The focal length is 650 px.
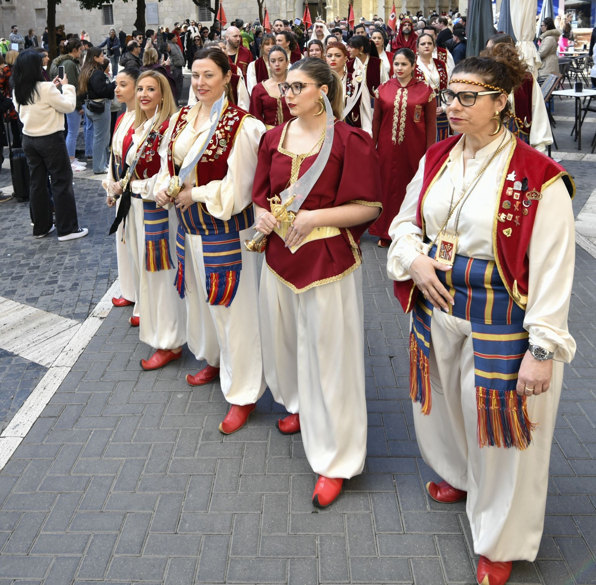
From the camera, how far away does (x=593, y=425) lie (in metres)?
3.82

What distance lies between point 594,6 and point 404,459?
75.2ft

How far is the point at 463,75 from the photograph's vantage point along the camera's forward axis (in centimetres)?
250

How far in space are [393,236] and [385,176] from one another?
4082 millimetres

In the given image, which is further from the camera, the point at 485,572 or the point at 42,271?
the point at 42,271

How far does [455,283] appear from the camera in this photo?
8.64 feet

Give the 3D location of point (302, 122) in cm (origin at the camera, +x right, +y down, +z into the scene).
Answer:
(2, -85, 322)

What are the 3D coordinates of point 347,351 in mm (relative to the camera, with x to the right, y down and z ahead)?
(249, 299, 3279)

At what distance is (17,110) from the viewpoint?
25.7 ft

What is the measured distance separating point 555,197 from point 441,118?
551cm

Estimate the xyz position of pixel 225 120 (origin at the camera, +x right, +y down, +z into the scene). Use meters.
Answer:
(-0.41, -0.97, 3.64)

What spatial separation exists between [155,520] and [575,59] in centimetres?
1649

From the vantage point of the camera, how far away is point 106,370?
15.5ft

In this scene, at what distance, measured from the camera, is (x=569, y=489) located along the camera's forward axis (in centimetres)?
331

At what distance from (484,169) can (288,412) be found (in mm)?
2147

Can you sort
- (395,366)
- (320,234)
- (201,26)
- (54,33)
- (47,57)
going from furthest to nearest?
(201,26), (54,33), (47,57), (395,366), (320,234)

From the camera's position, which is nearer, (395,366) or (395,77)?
(395,366)

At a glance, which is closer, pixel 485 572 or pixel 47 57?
pixel 485 572

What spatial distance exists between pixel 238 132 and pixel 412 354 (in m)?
1.60

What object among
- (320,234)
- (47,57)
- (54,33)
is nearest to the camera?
(320,234)

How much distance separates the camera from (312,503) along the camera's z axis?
3.30m

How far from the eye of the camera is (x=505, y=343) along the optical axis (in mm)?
2557

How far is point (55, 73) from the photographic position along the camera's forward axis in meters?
10.9
